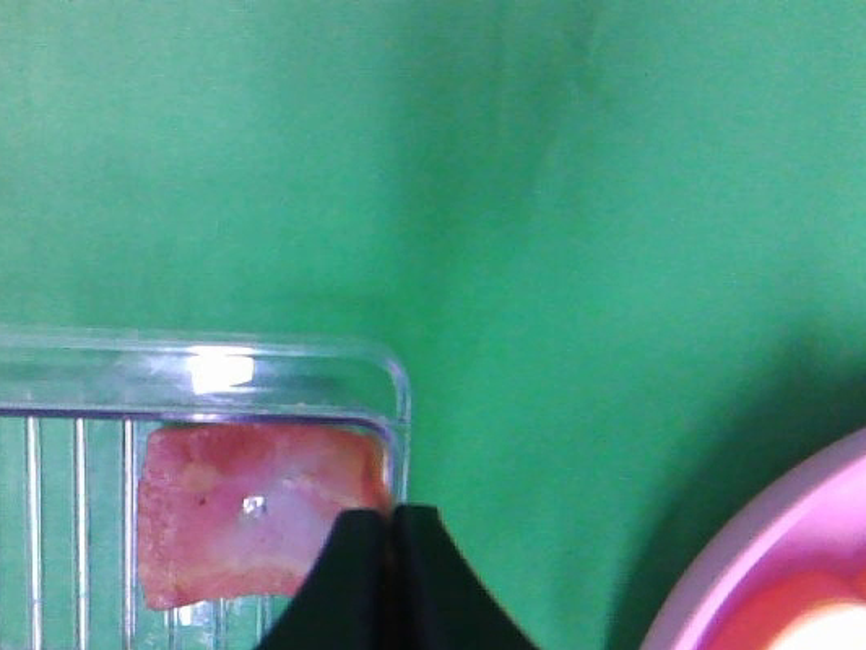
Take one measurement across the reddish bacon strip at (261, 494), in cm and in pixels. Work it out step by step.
Physical size ≈ 4.3 cm
Edges: (257, 423), (268, 595)
Size in the image = √((268 - 257)² + (595 - 423)²) = 172 px
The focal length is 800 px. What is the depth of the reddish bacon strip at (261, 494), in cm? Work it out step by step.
Depth = focal length × physical size / size in the image = 800 × 4.3 / 172 = 20.0 cm
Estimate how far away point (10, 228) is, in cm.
18.2
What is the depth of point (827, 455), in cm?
18.0
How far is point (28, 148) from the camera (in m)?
0.180
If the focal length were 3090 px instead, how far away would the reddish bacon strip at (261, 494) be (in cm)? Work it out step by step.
Depth = focal length × physical size / size in the image = 3090 × 4.3 / 172 = 77.2 cm
